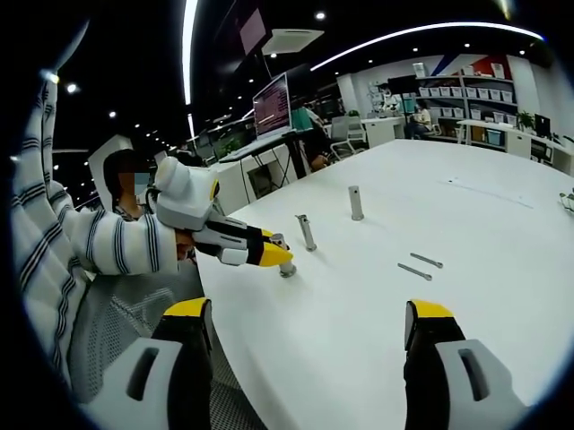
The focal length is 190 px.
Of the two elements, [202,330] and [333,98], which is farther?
[333,98]

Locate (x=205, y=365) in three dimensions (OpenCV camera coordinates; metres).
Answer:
(-0.059, 0.093, 0.083)

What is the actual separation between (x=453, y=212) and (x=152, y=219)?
0.478m

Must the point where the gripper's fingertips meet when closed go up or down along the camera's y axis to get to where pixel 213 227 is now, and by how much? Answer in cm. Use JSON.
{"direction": "up", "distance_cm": 5.1}

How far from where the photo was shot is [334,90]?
200.81 inches

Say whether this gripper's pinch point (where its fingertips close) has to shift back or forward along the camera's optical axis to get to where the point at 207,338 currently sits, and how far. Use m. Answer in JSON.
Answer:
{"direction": "back", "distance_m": 0.022}

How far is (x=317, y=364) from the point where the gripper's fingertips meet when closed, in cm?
8.5

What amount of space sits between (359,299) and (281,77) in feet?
2.495

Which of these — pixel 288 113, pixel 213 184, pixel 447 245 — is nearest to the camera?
pixel 213 184

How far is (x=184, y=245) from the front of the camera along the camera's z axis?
0.205 m

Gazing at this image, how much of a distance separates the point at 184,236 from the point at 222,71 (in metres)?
4.630

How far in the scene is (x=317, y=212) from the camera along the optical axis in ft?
1.396

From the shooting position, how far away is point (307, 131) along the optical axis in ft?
5.867

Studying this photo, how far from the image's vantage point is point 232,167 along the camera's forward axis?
6.215 ft

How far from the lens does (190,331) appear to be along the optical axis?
92 mm

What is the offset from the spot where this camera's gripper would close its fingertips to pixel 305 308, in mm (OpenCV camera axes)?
(5, 48, 89)

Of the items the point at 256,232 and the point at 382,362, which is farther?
the point at 256,232

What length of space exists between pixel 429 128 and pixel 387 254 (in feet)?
13.945

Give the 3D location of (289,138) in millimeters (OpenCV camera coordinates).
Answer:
(-32, -295, 650)

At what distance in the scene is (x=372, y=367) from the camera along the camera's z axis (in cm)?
12.6

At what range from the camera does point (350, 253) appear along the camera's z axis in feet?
0.922

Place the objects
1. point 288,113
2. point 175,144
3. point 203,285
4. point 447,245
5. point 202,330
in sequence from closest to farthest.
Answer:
1. point 202,330
2. point 447,245
3. point 203,285
4. point 288,113
5. point 175,144

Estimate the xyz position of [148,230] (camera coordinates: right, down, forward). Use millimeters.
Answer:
(-166, 13, 162)

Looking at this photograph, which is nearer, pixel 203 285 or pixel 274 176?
pixel 203 285

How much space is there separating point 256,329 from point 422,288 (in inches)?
8.19

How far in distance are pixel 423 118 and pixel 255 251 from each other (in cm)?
439.0

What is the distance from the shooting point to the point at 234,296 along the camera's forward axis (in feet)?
0.860
